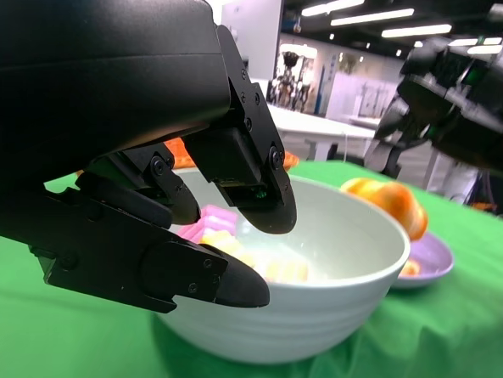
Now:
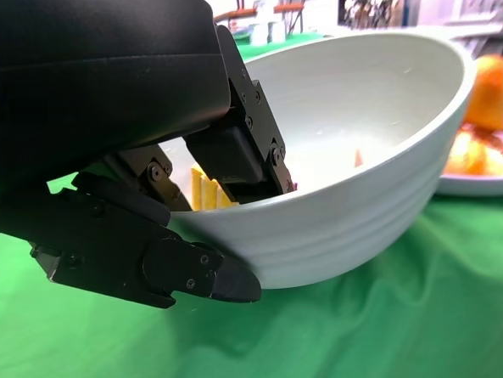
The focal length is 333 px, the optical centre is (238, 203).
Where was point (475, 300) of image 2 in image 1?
[385, 374]
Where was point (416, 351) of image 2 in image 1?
out of view
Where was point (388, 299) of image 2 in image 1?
[325, 372]
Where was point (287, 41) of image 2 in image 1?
hidden
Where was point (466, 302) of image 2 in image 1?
[379, 376]
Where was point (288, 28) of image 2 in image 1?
hidden
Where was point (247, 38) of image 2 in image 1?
hidden
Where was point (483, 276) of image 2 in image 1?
[389, 355]
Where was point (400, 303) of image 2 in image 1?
[334, 376]
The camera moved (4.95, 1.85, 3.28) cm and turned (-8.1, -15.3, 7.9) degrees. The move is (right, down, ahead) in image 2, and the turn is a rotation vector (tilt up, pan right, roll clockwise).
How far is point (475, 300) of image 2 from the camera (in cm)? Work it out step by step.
In image 1: (385, 374)
Lens distortion: small
With the camera's turn undone = (385, 374) rotated by (8.1, 15.3, -7.9) degrees = (518, 313)
Parallax in x = 518 - 475 = 43 px
Pixels from centre = 518 - 238 = 280 px
Depth = (focal length * move right - pixels from centre * move ahead) / parallax = (333 * 4.95 - 280 * 3.28) / 43 = (1648.35 - 918.4) / 43 = 729.95 / 43 = 17.0 cm
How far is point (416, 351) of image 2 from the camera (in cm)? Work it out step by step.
In image 1: out of view, so can't triangulate
Depth by eye: about 15.4 cm
